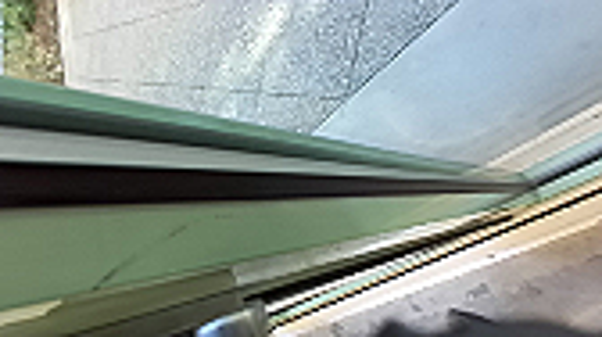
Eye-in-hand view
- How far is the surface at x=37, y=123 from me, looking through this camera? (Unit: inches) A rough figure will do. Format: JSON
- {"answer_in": 5}
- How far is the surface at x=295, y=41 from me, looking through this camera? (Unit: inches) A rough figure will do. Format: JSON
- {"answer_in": 44}
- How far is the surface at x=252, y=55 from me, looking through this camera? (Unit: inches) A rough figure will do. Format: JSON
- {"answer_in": 49}
